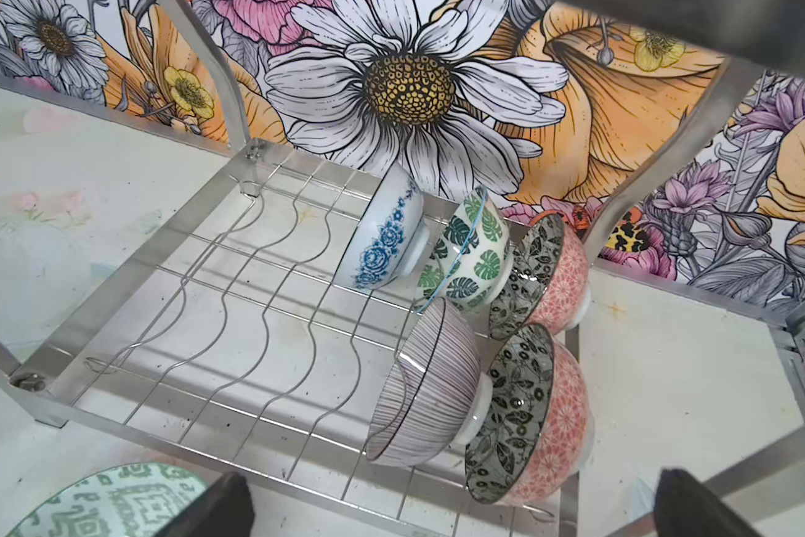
Determine the axial distance between the fingertips and the striped bowl at (430,388). Measure in meters. Round it. Number only. Answer: 0.12
Does the striped bowl at (430,388) lie left or right of the jaws? Answer: left
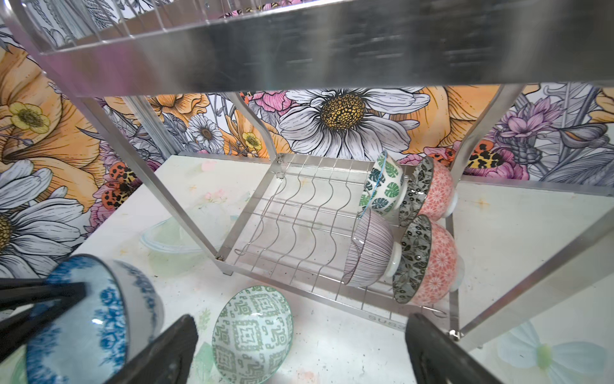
Determine the axial distance between the fingertips and the blue floral bowl at (84,347). Measure in meters. Round it. Number only. Answer: 0.06
Does the blue floral bowl at (84,347) lie left or right of the jaws? Answer: left
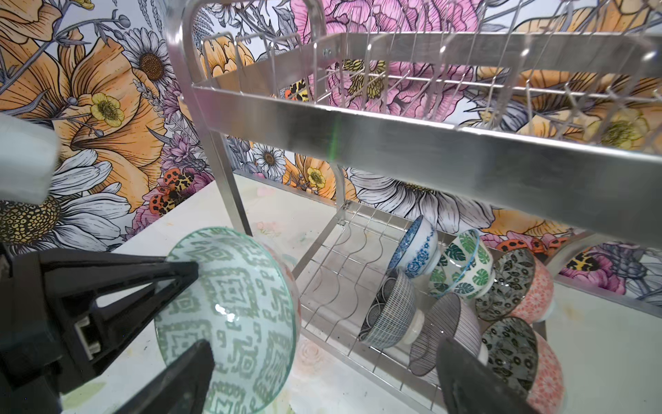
Determine the axial distance between the fingertips and the blue floral bowl at (417,255). Measure in meters. Round it. Number only. Answer: 0.23
Does the blue floral bowl at (417,255) lie left or right of the jaws? Answer: right
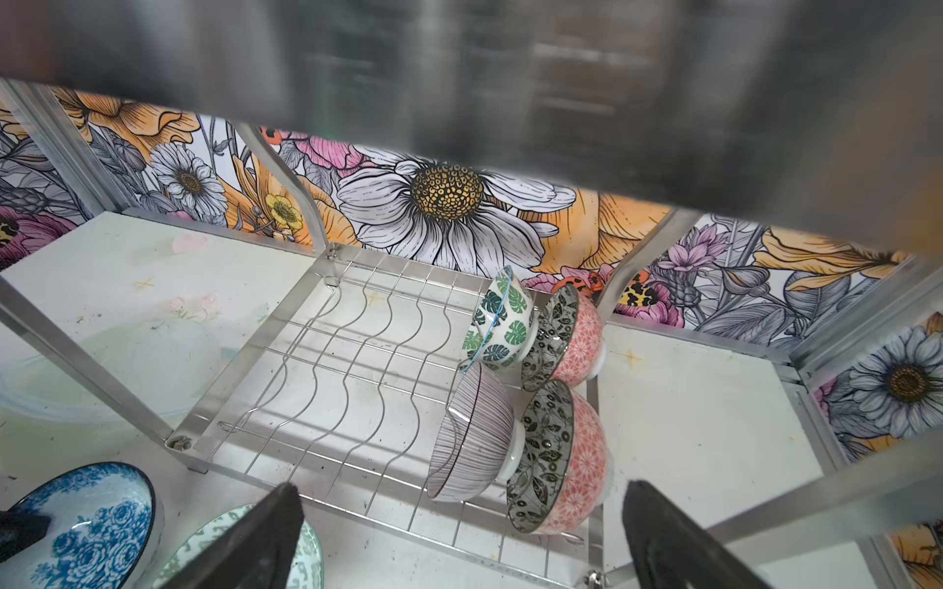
Determine the axial distance between the fingertips and the blue floral bowl at (99,501). Measure in meters. Round it. Number only. Answer: 0.12
Does the striped bowl at (476,430) lie left or right of the jaws? Answer: right
